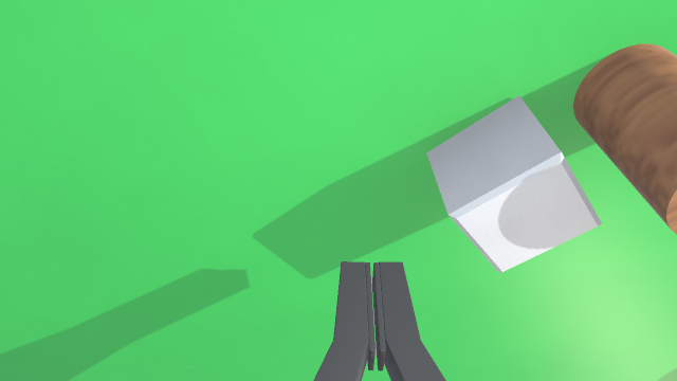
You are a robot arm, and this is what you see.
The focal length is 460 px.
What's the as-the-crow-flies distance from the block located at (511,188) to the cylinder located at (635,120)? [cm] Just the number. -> 3.4
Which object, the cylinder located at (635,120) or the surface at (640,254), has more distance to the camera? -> surface at (640,254)
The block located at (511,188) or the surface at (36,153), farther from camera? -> surface at (36,153)
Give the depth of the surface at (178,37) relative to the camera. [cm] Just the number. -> 12.0
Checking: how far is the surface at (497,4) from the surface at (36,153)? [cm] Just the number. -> 13.8
